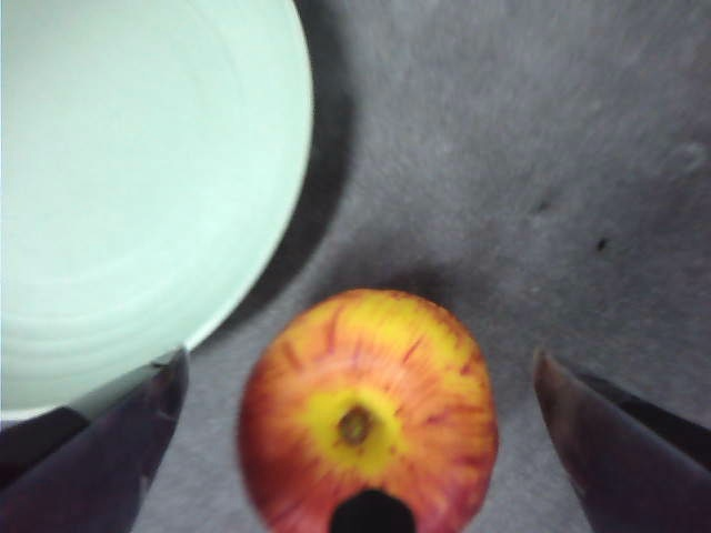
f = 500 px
**Is the surface at 587,329 in excess of 330 millimeters from the lens?**
No.

**Estimate the camera's range to the apple seen at 372,405. (Unit: millimetres)**
120 millimeters, roughly.

**Distance of the green plate seen at 134,189 from camera < 400 millimeters?**
Yes.

**Camera distance of the surface at 580,138? (Unit: millimetres)**
About 184 millimeters from the camera.

**Estimate the true distance between the green plate seen at 134,189 and the apple seen at 372,405. (Unit: millimetres)**
Just about 126 millimeters.

**What is the depth value of the surface at 113,103? (Unit: millimetres)**
Approximately 189 millimeters.

**what depth is the surface at 213,504 at
(Unit: millimetres)**
Close to 183 millimeters.

